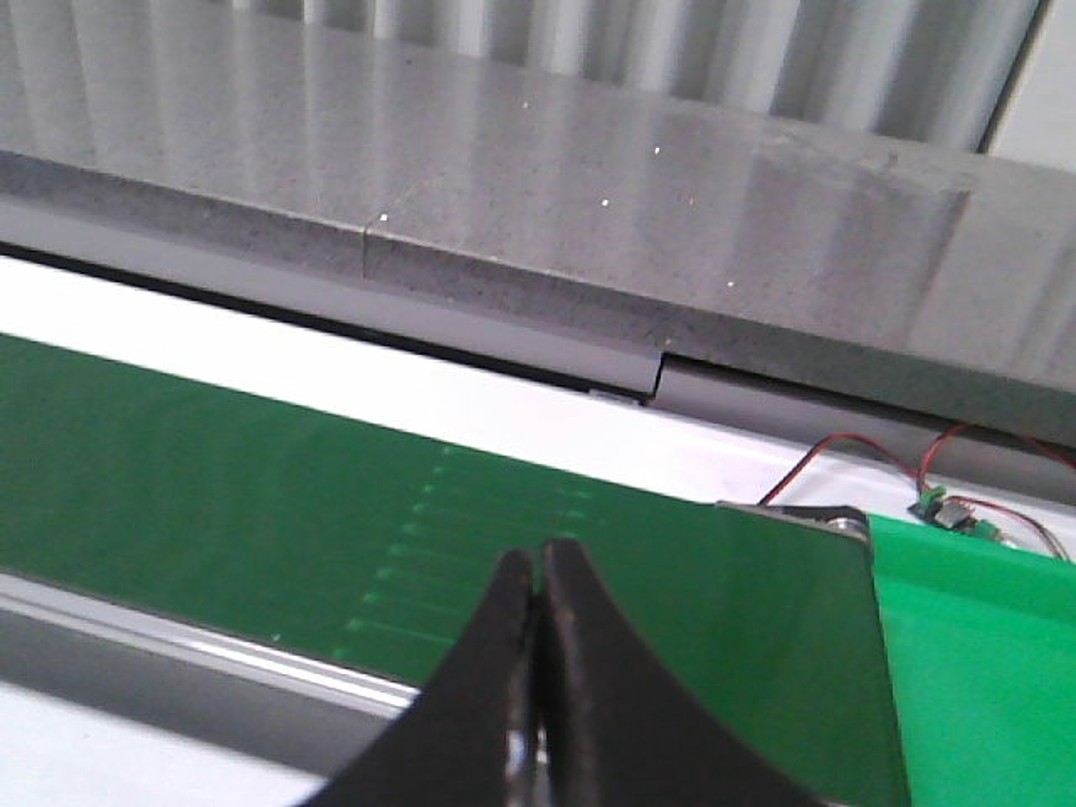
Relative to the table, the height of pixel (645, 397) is 0.0 cm.
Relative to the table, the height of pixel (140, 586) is 6.8 cm.
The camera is 34.0 cm above the table.
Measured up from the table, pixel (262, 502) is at 6.8 cm.
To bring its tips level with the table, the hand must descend 25.0 cm.
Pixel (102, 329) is 0.0 cm above the table.
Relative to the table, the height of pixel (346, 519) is 6.9 cm.
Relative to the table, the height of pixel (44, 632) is 4.0 cm.
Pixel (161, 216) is 7.1 cm above the table.
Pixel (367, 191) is 9.3 cm above the table.
